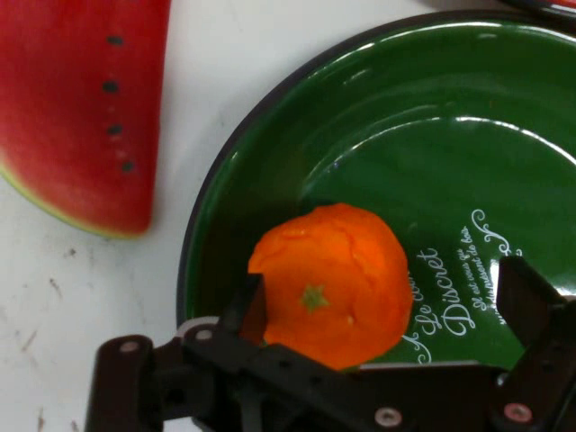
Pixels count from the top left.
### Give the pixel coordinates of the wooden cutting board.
no wooden cutting board visible

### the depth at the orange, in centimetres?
18.0 cm

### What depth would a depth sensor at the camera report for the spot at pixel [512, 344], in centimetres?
22.9 cm

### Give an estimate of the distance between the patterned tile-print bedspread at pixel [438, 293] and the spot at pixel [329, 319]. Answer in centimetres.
not visible

